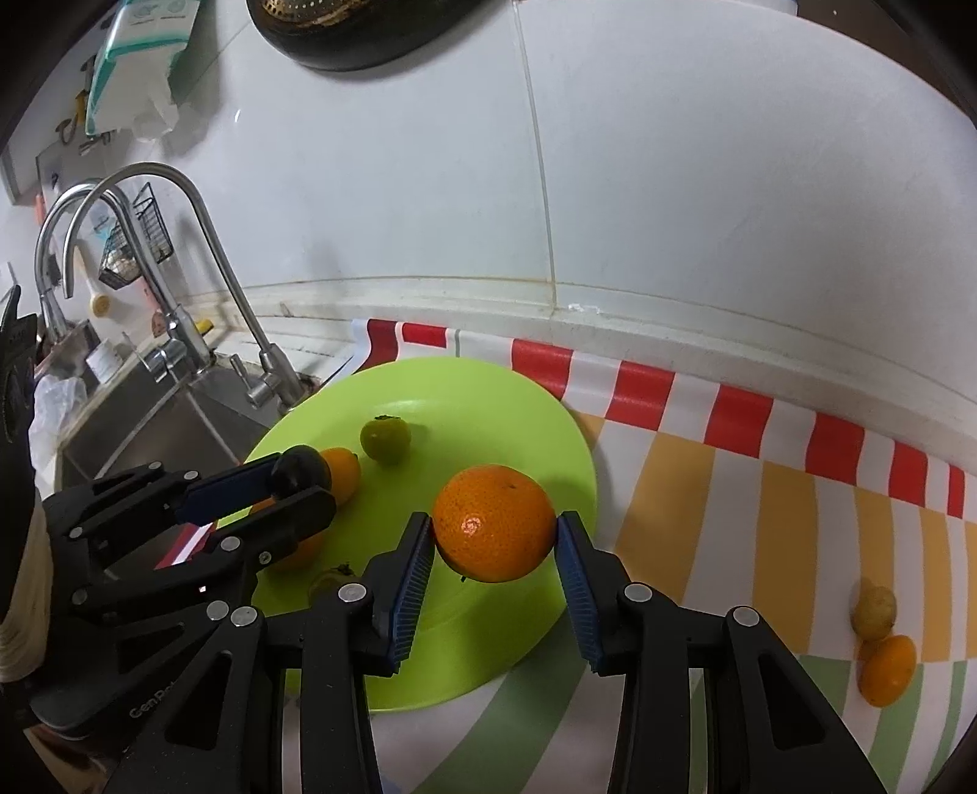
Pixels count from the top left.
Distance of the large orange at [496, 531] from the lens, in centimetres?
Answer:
Approximately 10.4 cm.
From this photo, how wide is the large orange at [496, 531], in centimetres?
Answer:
Maybe 3.8 cm.
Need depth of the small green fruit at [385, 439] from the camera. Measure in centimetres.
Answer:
Roughly 20.2 cm.
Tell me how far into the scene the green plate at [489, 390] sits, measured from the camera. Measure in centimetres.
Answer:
22.7 cm.
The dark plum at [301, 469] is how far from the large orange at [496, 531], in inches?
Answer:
About 3.4 in.
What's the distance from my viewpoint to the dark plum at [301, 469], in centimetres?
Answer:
It's 13.7 cm away.
